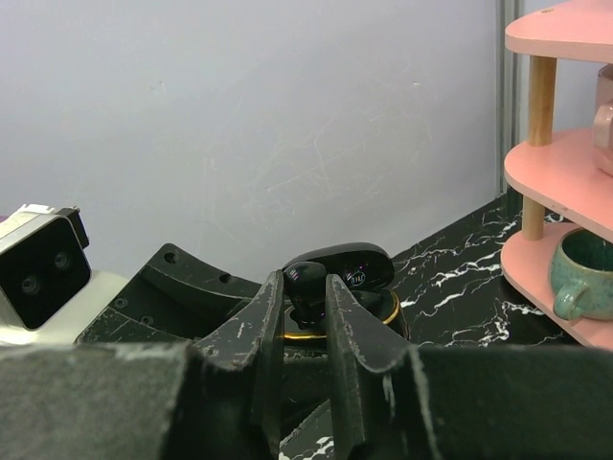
Q1. Which of these is closer to the viewer: the surface at (440, 48) or the surface at (348, 291)?
1. the surface at (348, 291)
2. the surface at (440, 48)
A1. 1

Q2. From where this photo was taken, how far away is the surface at (325, 131)?
1. 3.6 inches
2. 6.8 inches
3. 23.5 inches
4. 12.6 inches
A2. 3

Q3. Depth estimate for the surface at (442, 187), please.
1. 20.7 inches
2. 14.6 inches
3. 29.4 inches
A3. 3

Q4. Is the surface at (563, 395) less than 0.5 inches out from the lens?
1. Yes
2. No
A4. 2

Q5. Estimate the distance from the camera to the surface at (525, 333).
1. 20.0 inches
2. 33.9 inches
A5. 1

Q6. Checking: how far is the surface at (588, 291) from my camera right now?
1. 8.2 inches
2. 34.8 inches
3. 16.9 inches
A6. 3

